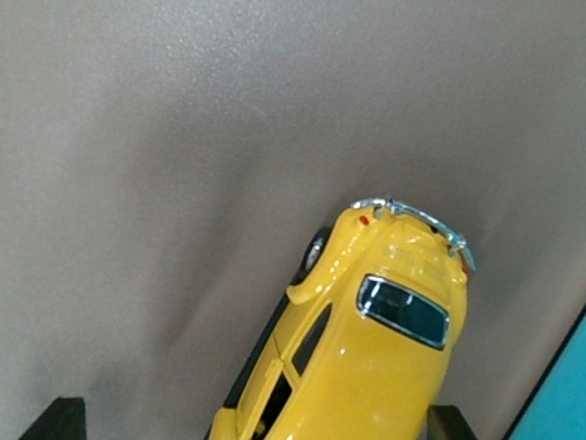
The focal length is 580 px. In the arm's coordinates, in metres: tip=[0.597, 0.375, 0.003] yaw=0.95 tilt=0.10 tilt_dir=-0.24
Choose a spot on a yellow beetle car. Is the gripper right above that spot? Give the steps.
Yellow beetle car: at (320, 419)
Going straight down, the gripper lands at: (257, 414)
Gap right in the picture ≈ 0.016 m
Gap up in the picture ≈ 0.012 m
Picture right, in the arm's axes = (cos(yaw), sin(yaw)) = (cos(0.95), sin(0.95)) = (0.582, 0.813)
Picture up, in the arm's axes = (-sin(yaw), cos(yaw)) = (-0.813, 0.582)
Move = gap right × picture right + gap up × picture up = 0.016 × (0.582, 0.813) + 0.012 × (-0.813, 0.582) = (0.000, 0.020) m
Goal = tip + move = (0.597, 0.375) + (0.000, 0.020) = (0.597, 0.395) m
Distance to move = √(0.000² + 0.020²) = 0.02000 m
Lined up (within 0.02 m)? 0.02000 ≥ 0.02, so no
